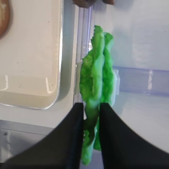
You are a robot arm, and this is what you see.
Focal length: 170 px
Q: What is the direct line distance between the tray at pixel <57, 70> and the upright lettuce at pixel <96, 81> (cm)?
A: It's about 13.7 cm.
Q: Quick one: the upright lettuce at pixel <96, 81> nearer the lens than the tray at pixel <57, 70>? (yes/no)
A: yes
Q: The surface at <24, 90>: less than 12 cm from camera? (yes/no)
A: no
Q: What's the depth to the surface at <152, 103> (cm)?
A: Approximately 23.0 cm.
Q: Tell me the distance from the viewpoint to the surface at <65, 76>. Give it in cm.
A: About 24.5 cm from the camera.
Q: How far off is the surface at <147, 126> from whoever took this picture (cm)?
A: Somewhere near 23.9 cm.
